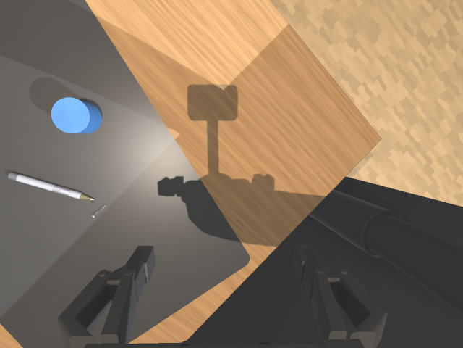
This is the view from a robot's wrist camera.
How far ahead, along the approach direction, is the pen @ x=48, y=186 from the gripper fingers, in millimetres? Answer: 206mm
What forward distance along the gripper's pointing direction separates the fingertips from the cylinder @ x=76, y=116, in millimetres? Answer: 192mm
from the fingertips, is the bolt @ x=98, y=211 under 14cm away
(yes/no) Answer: no
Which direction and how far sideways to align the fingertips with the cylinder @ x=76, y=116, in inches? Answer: left 7.5in
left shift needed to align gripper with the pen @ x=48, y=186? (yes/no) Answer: yes
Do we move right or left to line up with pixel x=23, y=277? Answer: left
